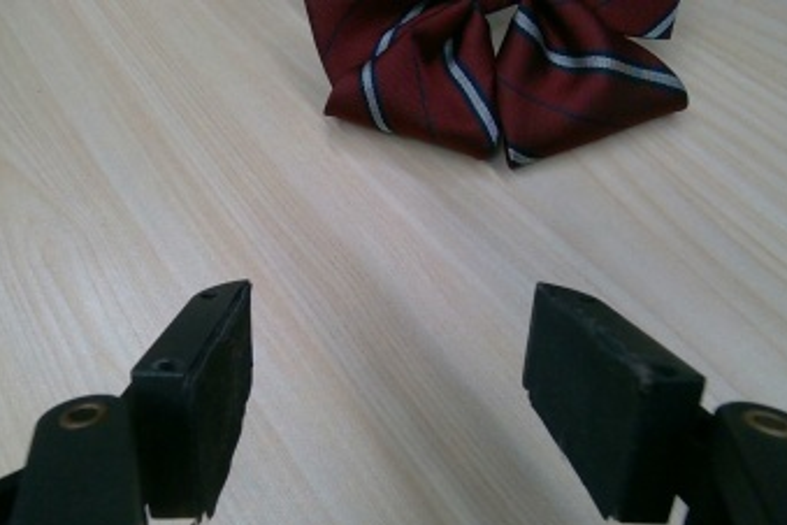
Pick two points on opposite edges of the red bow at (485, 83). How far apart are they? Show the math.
True size ≈ 12.1 cm
Edges: (333, 83), (681, 83)
Size in the image = 681 − 333 = 348 px
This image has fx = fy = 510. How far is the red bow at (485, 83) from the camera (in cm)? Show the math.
Depth = focal length × true size ÷ size in the image = 510 × 12.1 ÷ 348 = 17.7 cm
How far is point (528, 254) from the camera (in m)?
0.178
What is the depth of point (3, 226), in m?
0.211
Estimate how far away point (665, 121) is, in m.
0.186
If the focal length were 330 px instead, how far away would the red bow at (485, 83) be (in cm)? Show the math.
Depth = focal length × true size ÷ size in the image = 330 × 12.1 ÷ 348 = 11.5 cm
